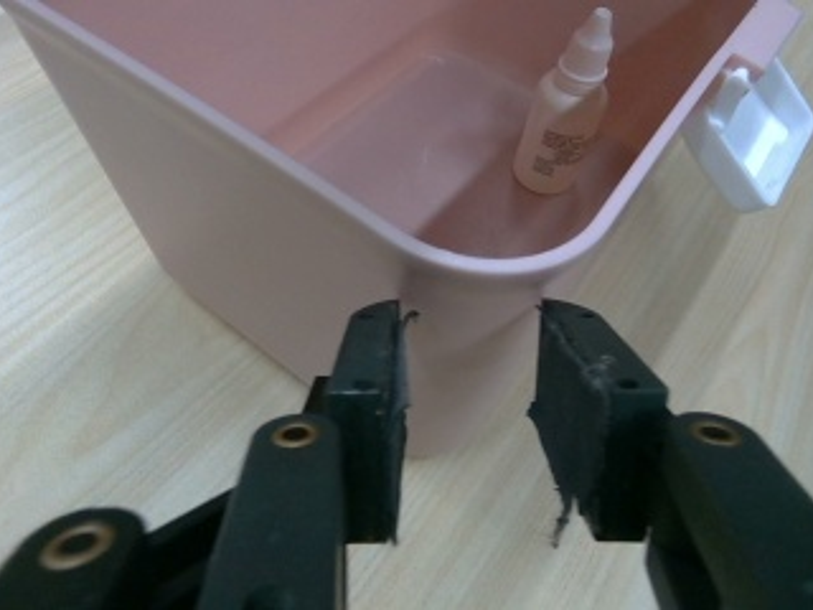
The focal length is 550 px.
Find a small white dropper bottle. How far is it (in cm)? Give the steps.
Pixel: (562, 108)
Endpoints: (539, 89), (604, 111)
Size in the image = √((604 − 539)² + (111 − 89)²) = 69 px
Real size ≈ 2.9 cm
Depth = focal length × real size ÷ size in the image = 550 × 2.9 ÷ 69 = 23.1 cm
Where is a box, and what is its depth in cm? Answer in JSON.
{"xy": [204, 214], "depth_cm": 13.3}
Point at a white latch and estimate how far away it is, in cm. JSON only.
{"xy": [755, 120], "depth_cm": 14.1}
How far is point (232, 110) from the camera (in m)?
0.230
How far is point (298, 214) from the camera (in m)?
0.091
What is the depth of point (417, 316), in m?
0.091
